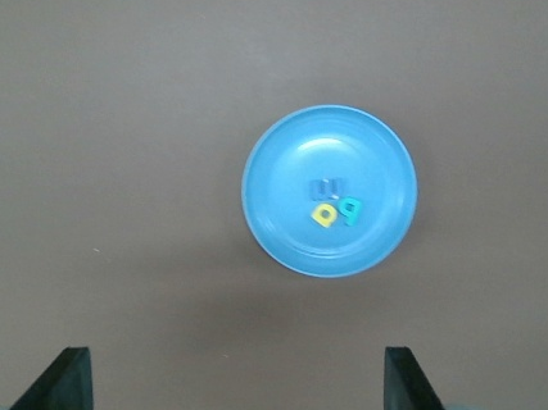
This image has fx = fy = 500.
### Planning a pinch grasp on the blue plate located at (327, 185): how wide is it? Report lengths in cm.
19.8 centimeters.

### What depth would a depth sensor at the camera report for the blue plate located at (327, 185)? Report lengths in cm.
58.0 centimeters.

